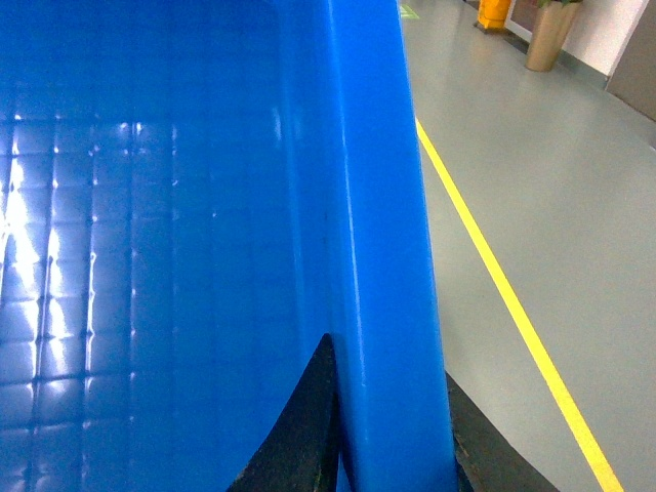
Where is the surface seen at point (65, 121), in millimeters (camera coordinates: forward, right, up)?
(229, -151, 75)

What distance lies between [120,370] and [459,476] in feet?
0.630

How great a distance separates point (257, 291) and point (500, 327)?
1.386 m

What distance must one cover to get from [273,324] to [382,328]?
0.504 feet

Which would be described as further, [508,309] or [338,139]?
[508,309]

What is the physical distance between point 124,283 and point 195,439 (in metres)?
0.087

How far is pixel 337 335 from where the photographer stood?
0.079 m

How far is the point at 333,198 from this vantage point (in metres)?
0.078

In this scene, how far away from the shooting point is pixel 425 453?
6.4cm

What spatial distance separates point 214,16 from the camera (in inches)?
9.45

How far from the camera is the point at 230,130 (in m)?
0.233

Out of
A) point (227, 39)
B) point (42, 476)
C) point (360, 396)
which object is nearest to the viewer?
point (360, 396)

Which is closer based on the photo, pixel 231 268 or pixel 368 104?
pixel 368 104

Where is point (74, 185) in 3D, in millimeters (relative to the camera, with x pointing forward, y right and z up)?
(223, -142, 39)

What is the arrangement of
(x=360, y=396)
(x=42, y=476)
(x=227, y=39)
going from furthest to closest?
(x=227, y=39) > (x=42, y=476) > (x=360, y=396)

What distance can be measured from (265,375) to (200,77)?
17.1 cm

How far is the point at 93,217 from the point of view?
0.220 metres

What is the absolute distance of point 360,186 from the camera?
7.3 centimetres

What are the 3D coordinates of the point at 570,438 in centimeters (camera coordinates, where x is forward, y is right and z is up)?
(117.7, 66.7, -52.0)

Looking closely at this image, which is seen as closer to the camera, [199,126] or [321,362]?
[321,362]

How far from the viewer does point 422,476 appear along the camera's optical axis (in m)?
0.064

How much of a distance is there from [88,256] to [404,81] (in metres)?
0.201

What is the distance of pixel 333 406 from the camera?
0.069 meters
